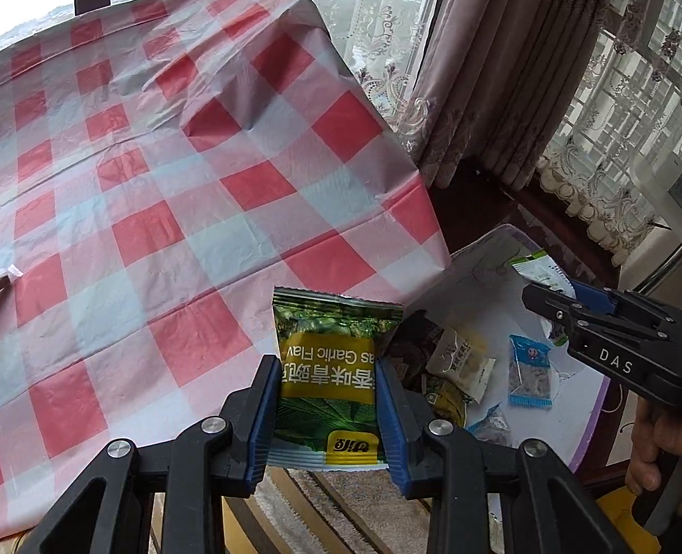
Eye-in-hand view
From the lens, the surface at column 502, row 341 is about 0.42 m away.
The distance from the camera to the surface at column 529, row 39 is 0.97 m.
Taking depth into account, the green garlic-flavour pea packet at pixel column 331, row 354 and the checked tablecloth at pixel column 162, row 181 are 0.26 m apart.
